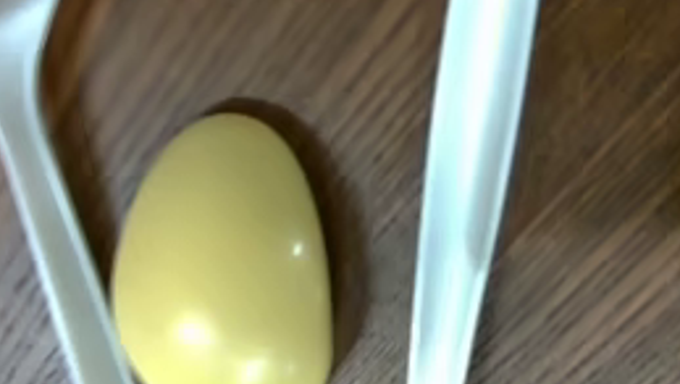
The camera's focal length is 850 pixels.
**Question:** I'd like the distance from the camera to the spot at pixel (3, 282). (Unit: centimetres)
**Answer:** 15.2 centimetres or so.

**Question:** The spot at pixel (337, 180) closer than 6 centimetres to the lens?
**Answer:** No

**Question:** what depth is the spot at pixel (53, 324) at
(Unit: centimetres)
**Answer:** Close to 15.2 centimetres.

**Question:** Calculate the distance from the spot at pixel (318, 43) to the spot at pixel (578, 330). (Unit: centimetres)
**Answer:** My estimate is 5.6 centimetres.

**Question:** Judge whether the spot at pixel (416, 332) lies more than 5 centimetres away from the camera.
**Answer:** Yes

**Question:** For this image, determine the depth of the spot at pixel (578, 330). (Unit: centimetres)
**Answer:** The depth is 12.2 centimetres.

